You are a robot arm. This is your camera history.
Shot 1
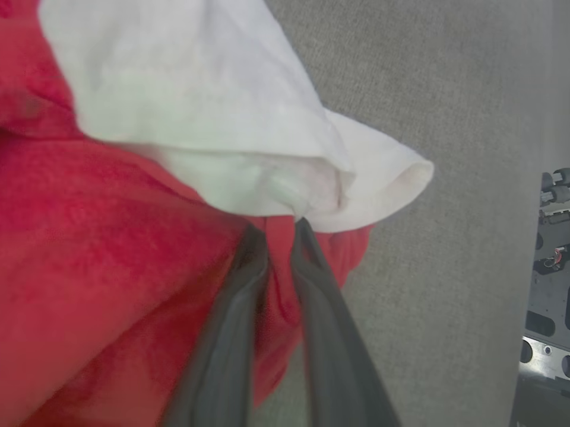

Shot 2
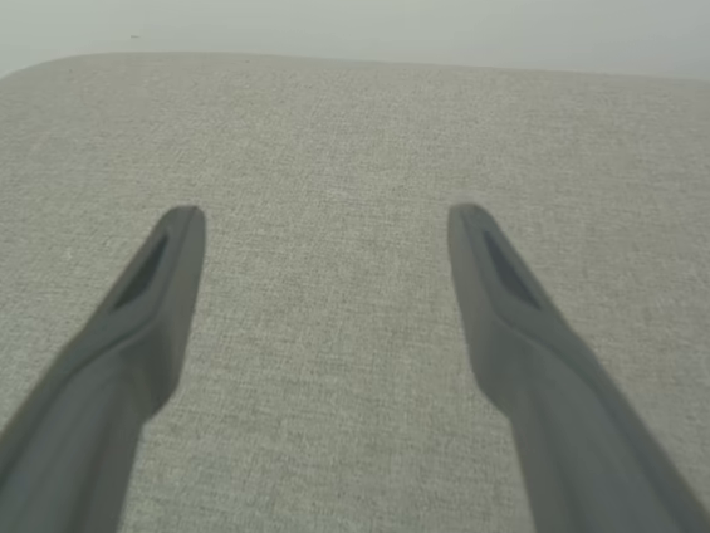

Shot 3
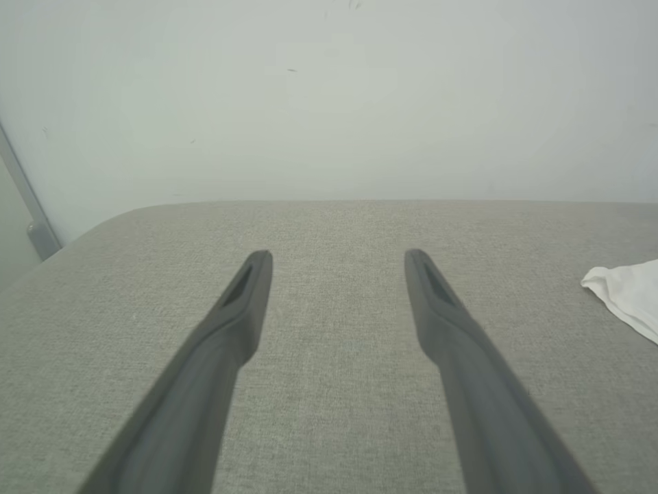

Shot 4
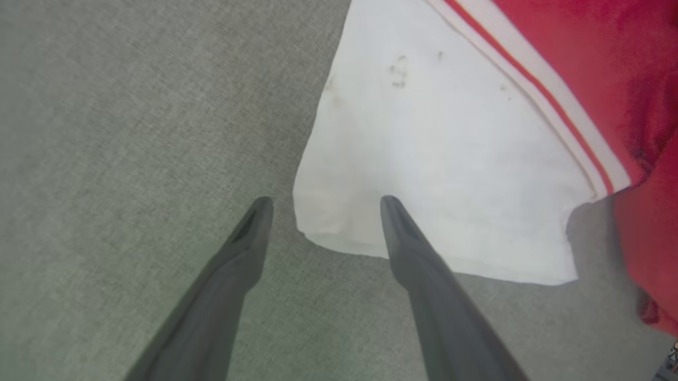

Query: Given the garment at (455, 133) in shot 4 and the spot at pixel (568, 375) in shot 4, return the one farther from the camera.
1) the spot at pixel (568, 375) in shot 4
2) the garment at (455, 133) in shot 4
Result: 1
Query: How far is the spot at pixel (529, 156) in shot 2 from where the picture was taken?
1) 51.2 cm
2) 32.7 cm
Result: 2
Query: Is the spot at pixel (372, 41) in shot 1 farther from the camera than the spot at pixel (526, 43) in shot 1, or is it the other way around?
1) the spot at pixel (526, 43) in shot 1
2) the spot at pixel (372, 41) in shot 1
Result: 1
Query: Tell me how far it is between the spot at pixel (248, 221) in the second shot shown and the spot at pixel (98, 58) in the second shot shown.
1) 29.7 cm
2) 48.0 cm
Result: 1
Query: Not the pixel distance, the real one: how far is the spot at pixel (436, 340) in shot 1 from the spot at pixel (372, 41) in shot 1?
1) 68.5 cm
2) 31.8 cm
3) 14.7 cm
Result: 3
